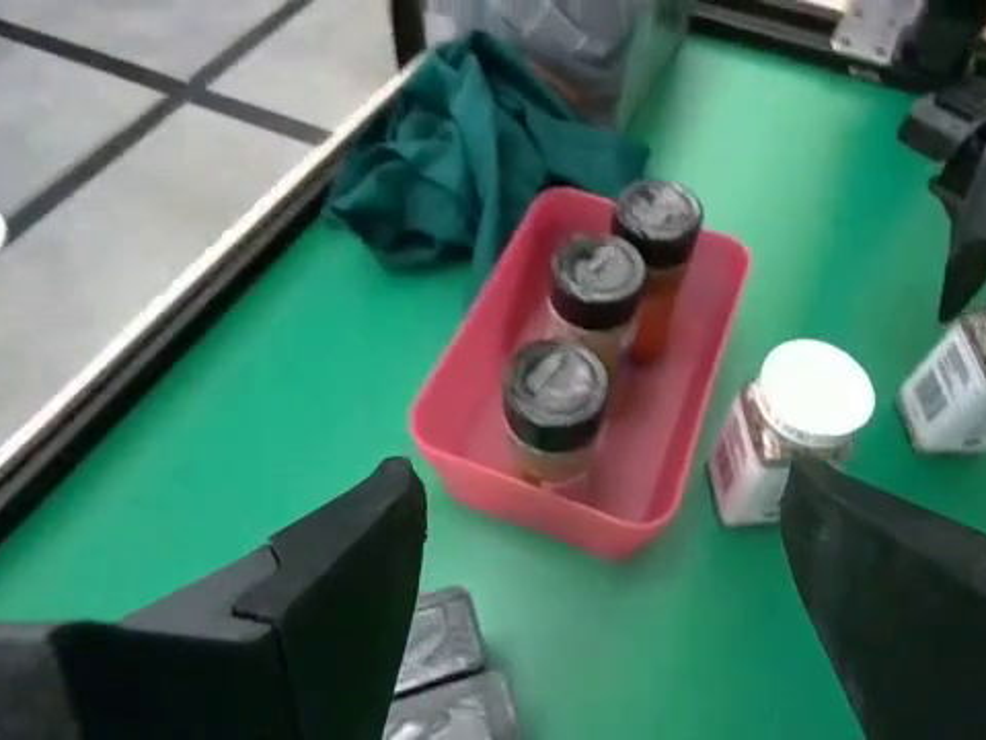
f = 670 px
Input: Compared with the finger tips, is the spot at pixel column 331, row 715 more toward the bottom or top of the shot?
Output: bottom
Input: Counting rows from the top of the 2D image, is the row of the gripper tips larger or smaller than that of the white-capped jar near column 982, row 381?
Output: larger
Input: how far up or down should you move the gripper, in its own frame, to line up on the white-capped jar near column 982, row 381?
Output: 55 mm down
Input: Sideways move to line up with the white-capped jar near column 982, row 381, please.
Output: 202 mm to the right
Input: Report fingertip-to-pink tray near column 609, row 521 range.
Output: 179 mm
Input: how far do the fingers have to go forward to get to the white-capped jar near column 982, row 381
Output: 203 mm
